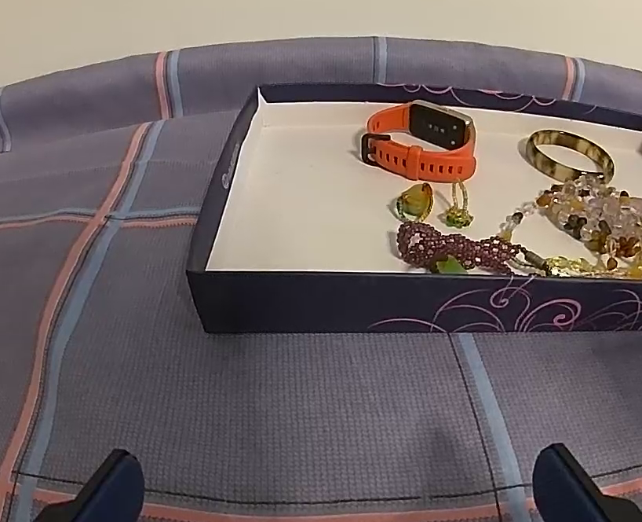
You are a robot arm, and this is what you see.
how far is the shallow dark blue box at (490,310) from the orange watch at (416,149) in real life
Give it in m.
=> 0.113 meters.
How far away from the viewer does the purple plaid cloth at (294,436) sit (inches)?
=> 5.9 inches.
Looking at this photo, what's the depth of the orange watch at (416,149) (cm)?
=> 25.3 centimeters.
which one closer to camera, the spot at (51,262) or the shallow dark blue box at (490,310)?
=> The shallow dark blue box at (490,310).
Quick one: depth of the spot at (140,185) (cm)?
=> 27.0 centimeters.
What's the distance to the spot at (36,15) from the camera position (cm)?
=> 32.9 centimeters.
